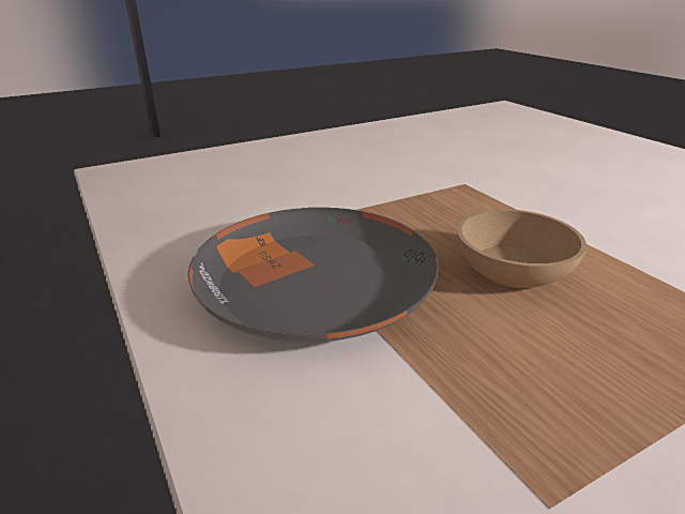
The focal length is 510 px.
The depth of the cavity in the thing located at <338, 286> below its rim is 1.8 cm.
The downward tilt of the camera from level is 30 degrees.
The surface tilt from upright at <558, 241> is 28 degrees.
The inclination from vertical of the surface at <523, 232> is 33 degrees.
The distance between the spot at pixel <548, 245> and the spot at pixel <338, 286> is 17.1 cm.
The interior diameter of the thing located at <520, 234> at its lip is 8.5 cm.
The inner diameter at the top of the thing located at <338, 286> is 17.7 cm.
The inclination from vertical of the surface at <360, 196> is 90 degrees.
